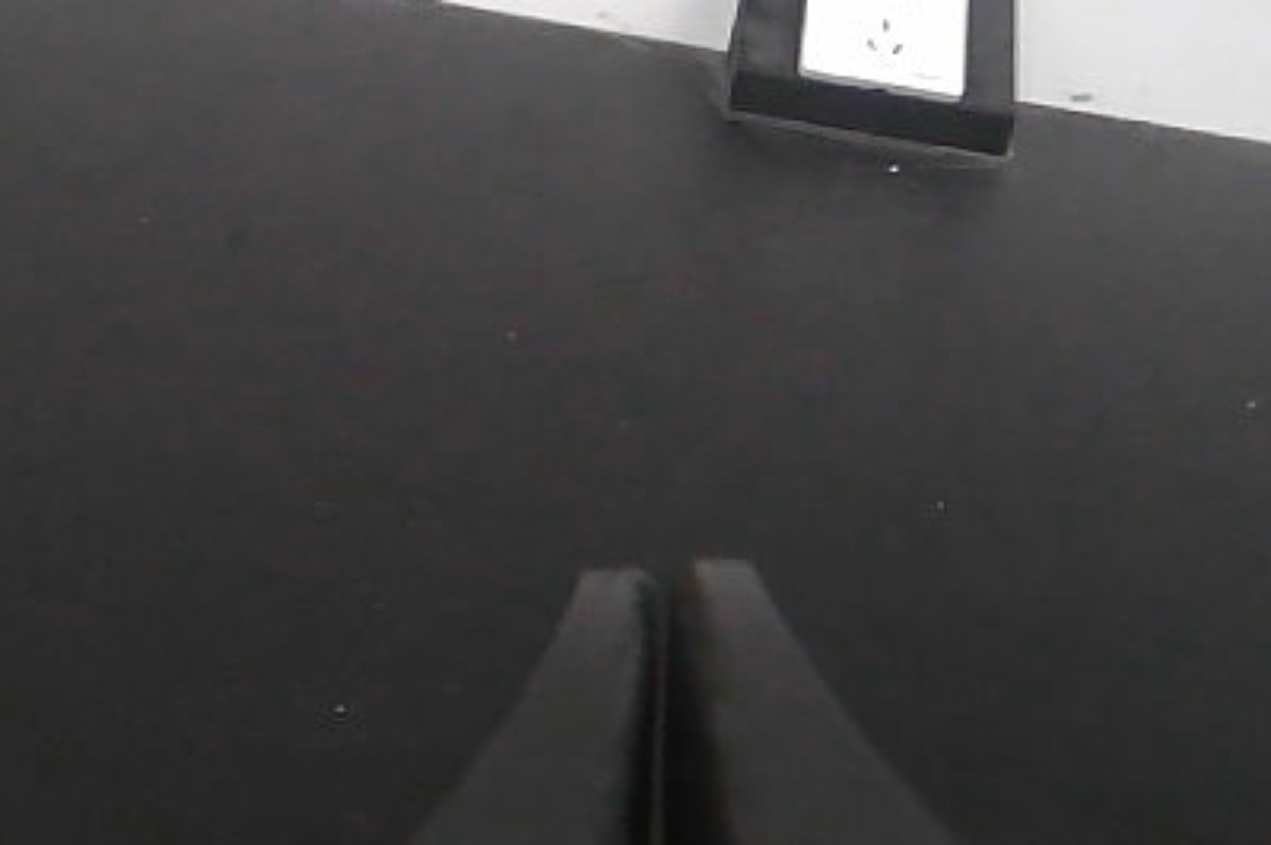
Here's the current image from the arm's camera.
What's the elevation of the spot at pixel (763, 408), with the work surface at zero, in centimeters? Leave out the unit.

0.0

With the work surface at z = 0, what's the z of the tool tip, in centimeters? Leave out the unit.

21.6

